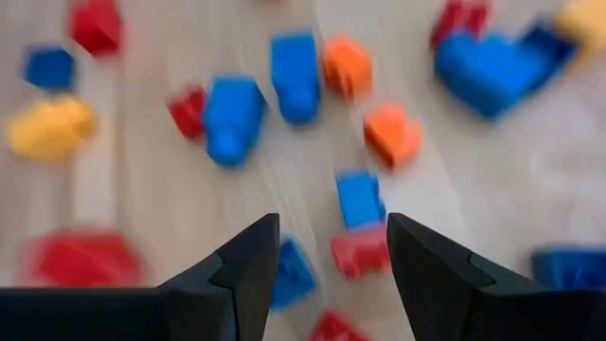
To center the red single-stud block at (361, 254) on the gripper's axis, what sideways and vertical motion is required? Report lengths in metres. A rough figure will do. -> 0.02 to the right, 0.04 down
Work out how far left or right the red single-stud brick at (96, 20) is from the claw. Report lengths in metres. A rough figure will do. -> 0.20 to the left
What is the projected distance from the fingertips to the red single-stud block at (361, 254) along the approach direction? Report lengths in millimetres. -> 42
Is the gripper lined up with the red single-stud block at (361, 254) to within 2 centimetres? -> no
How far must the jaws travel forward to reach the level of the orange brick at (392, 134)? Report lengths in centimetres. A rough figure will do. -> 8
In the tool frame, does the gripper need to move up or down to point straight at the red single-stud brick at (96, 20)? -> up
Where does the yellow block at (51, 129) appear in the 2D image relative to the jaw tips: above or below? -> above
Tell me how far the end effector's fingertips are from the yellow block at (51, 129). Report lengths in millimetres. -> 260
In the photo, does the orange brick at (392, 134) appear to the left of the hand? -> no
